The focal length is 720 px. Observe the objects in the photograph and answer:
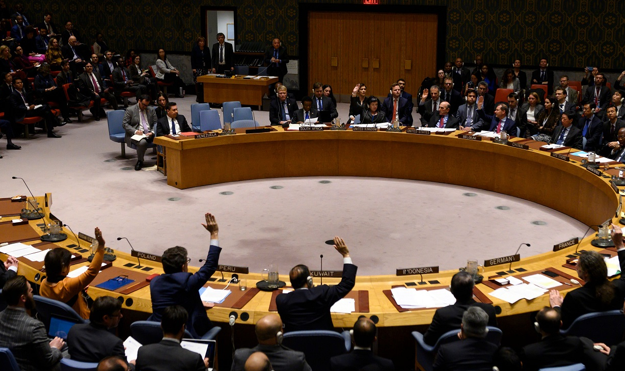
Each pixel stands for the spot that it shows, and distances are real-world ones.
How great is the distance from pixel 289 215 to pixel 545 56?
9416 mm

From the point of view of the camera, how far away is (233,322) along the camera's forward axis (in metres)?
4.95

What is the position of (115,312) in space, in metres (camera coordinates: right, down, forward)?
(-1.20, 0.77, 4.40)

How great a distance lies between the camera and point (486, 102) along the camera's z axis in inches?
516

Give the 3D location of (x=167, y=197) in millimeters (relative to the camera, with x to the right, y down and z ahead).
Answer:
(-2063, 178, 10265)

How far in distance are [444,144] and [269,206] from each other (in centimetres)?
297

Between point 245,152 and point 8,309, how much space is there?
6.91 meters

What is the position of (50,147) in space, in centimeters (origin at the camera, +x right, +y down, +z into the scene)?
(-491, -72, 1354)

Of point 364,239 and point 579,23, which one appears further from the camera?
point 579,23

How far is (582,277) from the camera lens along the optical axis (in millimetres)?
4984

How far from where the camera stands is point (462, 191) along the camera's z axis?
10775mm

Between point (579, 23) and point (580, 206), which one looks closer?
point (580, 206)

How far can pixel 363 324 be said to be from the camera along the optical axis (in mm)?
4094

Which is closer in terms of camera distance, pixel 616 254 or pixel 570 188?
pixel 616 254

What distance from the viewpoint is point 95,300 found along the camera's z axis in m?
4.47

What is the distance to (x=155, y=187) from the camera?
35.4 feet

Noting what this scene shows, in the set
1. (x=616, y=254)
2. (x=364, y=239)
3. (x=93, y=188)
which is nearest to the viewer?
(x=616, y=254)

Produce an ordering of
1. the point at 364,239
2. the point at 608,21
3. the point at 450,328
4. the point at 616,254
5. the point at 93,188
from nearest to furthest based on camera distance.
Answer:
the point at 450,328 < the point at 616,254 < the point at 364,239 < the point at 93,188 < the point at 608,21

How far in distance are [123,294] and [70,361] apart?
122cm

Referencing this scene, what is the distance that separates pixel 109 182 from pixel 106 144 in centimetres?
283

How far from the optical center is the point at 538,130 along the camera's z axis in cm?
1166

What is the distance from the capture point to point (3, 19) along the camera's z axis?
1753cm

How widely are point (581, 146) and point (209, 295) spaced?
23.4ft
